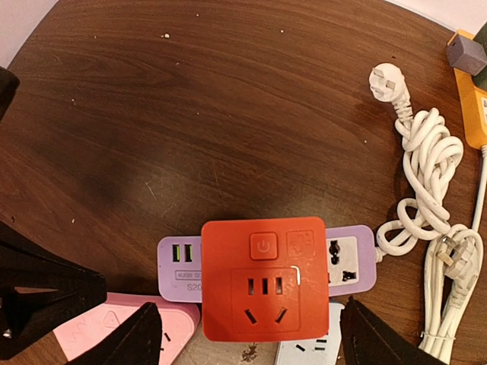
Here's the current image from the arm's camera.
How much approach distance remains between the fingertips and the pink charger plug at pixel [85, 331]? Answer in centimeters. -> Around 3.0 cm.
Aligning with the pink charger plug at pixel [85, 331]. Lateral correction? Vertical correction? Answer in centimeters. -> Left: 13.2 cm and down: 8.6 cm.
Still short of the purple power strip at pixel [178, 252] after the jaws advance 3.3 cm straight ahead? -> Yes.
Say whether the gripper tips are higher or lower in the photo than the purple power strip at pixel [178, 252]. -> Lower.
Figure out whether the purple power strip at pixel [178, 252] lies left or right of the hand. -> Left.
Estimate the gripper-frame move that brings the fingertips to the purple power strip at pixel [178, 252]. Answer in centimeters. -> Left: 5.1 cm, down: 3.2 cm and forward: 7.9 cm.
